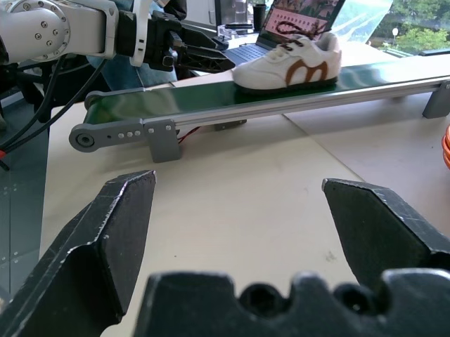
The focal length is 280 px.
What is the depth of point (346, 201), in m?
0.088
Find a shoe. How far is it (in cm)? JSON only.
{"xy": [300, 63], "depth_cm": 35.7}
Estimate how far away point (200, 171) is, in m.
0.369
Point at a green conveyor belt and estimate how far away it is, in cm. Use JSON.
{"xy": [419, 64], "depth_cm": 44.1}
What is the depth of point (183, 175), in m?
0.363
